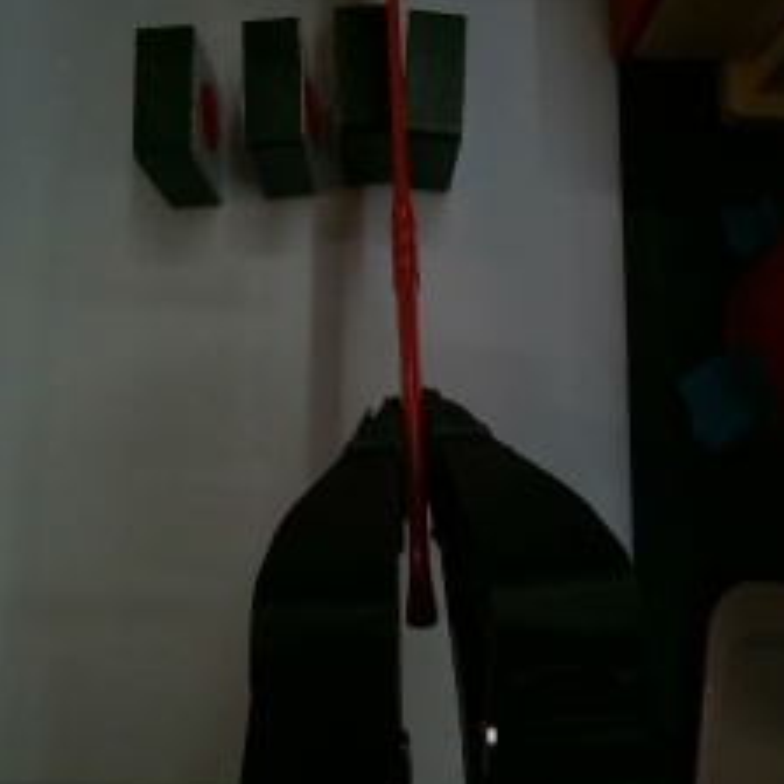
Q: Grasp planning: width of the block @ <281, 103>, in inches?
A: 0.6 inches
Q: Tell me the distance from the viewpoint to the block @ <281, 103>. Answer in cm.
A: 16.1 centimetres
